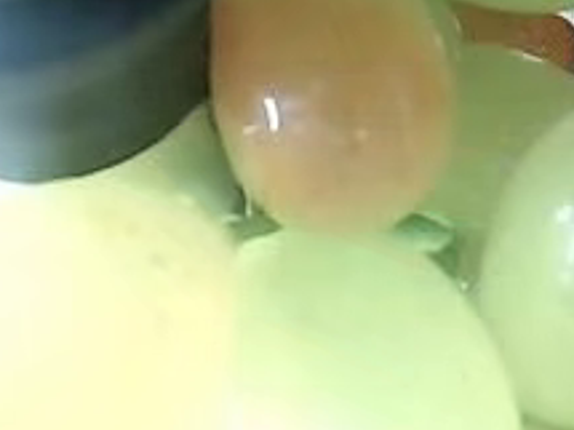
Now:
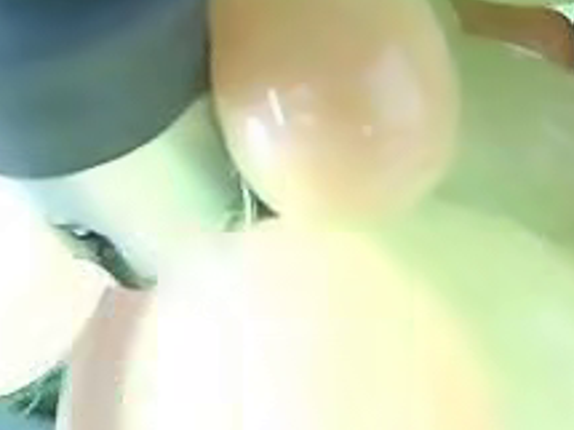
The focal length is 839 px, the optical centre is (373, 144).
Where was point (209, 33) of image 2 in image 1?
moved
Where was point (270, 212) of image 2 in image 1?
moved
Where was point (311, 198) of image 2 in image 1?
moved
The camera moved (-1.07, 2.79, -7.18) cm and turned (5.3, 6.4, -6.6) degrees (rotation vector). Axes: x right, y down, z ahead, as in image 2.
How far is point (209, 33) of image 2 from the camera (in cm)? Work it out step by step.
In image 1: it moved, so can't triangulate
Depth ≈ 6.5 cm
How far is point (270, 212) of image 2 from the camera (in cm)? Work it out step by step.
In image 1: it moved, so can't triangulate
Depth ≈ 7.2 cm
